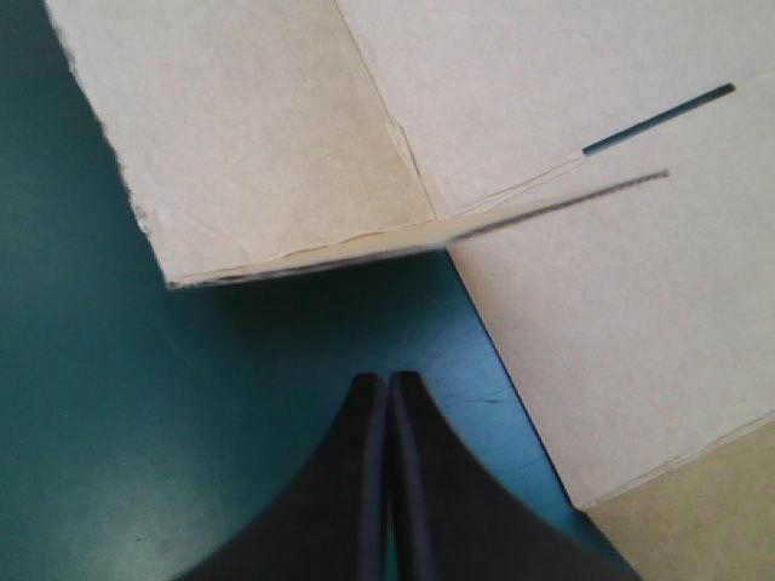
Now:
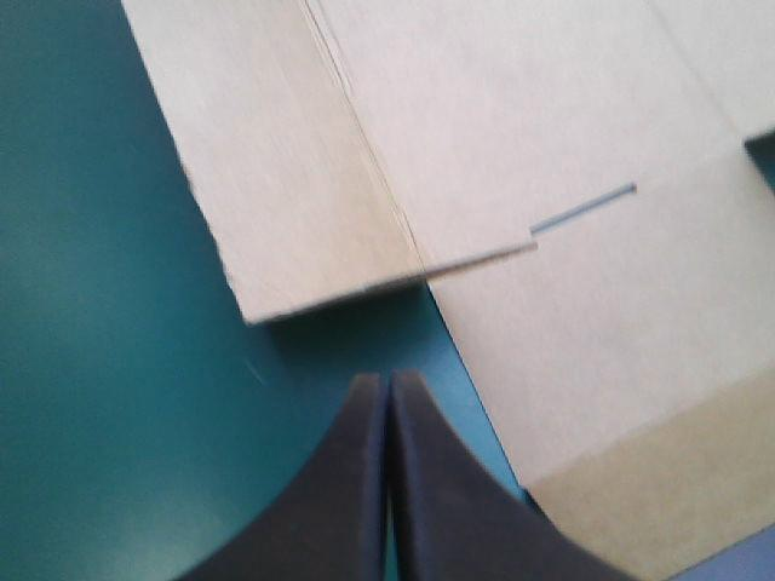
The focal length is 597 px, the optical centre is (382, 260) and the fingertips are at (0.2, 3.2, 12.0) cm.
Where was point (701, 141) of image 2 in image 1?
out of view
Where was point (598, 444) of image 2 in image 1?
[690, 447]
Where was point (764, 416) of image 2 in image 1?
out of view
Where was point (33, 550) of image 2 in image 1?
out of view
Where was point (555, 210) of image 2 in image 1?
[618, 119]
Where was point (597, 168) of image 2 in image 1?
[678, 60]
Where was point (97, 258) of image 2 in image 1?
out of view
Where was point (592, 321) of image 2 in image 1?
[676, 272]
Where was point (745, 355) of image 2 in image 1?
out of view
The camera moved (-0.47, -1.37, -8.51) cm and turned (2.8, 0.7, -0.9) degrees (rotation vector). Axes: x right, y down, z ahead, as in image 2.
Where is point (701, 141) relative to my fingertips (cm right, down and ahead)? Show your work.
Same point in image 1: out of view, so can't triangulate
Depth by eye ~ 31.2 cm
Right of the camera ~ 16.4 cm
Down from the camera ~ -6.2 cm
Offset = (right, down, depth) - fingertips = (16.4, -6.2, 31.2) - (0.2, 3.2, 12.0) = (16.2, -9.4, 19.2) cm
Would closing now pinch that exact spot? no
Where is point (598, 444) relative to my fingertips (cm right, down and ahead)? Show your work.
Same point in image 1: (690, 447)
Lens distortion: small
Without the rotation = (690, 447) rotated by (-2.8, -0.7, 0.9) degrees = (683, 483)
Parallax in x = 683 - 598 = 85 px
Pixels from centre = 683 - 382 = 301 px
Depth = (focal length * move right - pixels from centre * move ahead) / parallax = (597 * (-0.47) - 301 * (-8.51)) / 85 = (-280.59 - (-2561.51)) / 85 = 2280.92 / 85 = 26.8 cm
Right of the camera = (x - centre x) * depth / focal length = (598 - 382) * 26.8 / 597 = 9.7 cm
Down from the camera = (y - centre y) * depth / focal length = (444 - 260) * 26.8 / 597 = 8.3 cm
Offset = (right, down, depth) - fingertips = (9.7, 8.3, 26.8) - (0.2, 3.2, 12.0) = (9.5, 5.1, 14.8) cm
Would closing now pinch that exact spot? no
